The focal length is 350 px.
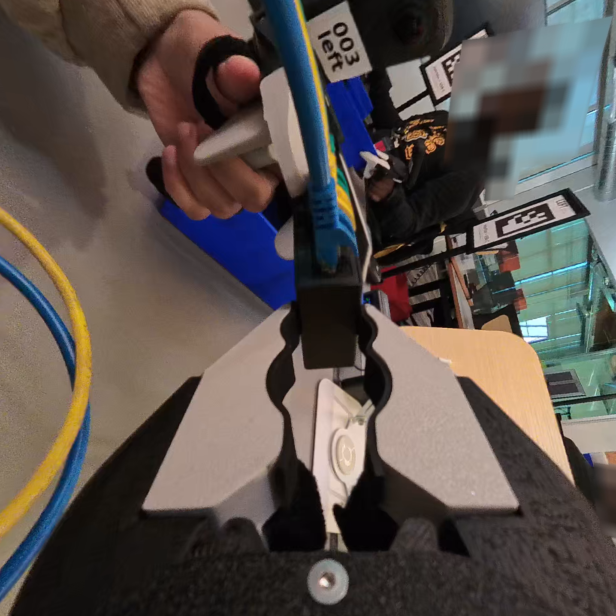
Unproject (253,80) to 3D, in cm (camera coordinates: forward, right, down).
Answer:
(19.0, -2.6, -11.3)

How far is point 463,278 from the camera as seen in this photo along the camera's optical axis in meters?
3.172

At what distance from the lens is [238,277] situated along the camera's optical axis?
456 millimetres

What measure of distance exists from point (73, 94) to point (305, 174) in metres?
0.326

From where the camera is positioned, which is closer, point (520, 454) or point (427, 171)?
point (520, 454)

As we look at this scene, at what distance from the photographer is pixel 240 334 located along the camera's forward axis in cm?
43.5

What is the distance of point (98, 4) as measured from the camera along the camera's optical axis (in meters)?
0.227

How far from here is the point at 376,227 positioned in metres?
1.299

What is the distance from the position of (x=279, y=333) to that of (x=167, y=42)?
8.45 inches

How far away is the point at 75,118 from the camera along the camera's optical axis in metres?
0.342

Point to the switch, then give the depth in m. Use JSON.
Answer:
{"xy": [327, 332], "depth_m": 0.131}

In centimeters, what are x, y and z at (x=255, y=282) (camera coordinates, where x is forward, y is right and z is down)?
(45.7, -6.5, -2.9)

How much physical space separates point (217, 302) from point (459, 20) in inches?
157.12

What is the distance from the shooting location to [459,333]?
51.3 centimetres

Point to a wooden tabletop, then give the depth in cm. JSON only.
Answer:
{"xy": [492, 377], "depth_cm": 46.5}

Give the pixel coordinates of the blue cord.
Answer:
(300, 87)

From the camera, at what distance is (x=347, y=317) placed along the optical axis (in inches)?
4.98

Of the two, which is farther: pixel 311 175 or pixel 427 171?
pixel 427 171

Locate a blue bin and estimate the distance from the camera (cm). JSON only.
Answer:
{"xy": [234, 243], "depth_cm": 40.1}

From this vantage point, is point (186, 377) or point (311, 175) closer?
point (311, 175)

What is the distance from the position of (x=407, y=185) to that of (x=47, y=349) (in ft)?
3.670
